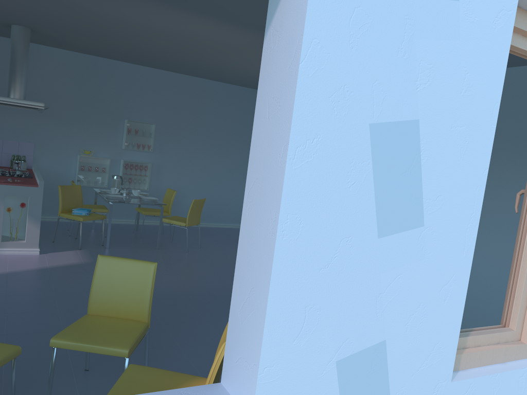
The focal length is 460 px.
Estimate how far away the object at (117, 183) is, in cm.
657.1
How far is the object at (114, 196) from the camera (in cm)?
588.1
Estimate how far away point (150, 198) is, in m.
6.097
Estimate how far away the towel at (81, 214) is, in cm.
559.7
